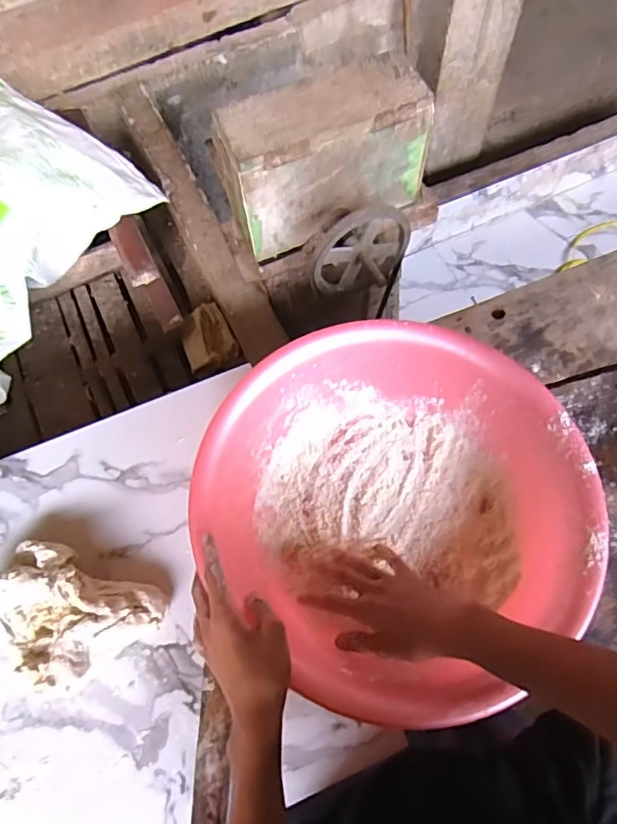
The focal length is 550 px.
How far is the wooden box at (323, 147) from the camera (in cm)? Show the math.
Edges: (224, 190), (434, 111)
Physical size ≈ 40.0 cm
Apparent size = √((434 − 224)² + (190 − 111)²) = 224 px
Depth = focal length × physical size / apparent size = 550 × 40.0 / 224 = 98.2 cm
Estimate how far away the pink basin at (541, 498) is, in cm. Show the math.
Edges: (188, 522), (609, 522)
Physical size ≈ 47.0 cm
Apparent size = 609 − 188 = 421 px
Depth = focal length × physical size / apparent size = 550 × 47.0 / 421 = 61.4 cm
